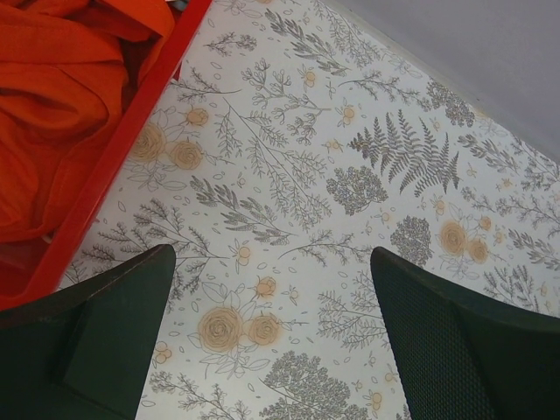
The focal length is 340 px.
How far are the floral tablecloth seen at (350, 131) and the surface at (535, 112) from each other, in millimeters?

About 277mm

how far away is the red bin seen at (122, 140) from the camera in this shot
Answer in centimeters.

About 22.5cm

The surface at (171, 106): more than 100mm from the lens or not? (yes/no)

Yes

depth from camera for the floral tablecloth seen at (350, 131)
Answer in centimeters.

About 37.7cm

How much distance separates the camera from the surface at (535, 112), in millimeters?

About 451mm

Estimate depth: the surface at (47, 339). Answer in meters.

About 0.069m

